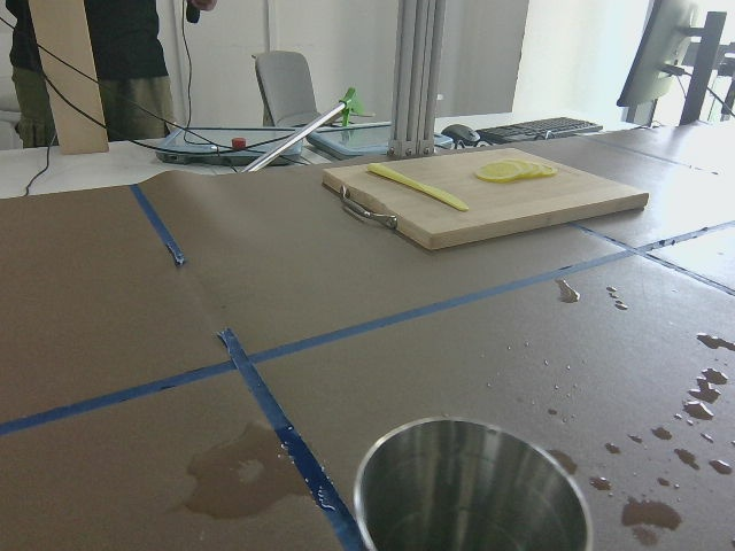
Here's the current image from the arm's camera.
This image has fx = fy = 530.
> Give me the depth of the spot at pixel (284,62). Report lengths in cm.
207.5 cm
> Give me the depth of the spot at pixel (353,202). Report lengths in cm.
58.8 cm
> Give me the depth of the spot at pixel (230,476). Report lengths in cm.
25.8 cm
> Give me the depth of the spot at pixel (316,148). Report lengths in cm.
122.7 cm
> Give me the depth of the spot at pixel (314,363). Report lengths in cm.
34.2 cm
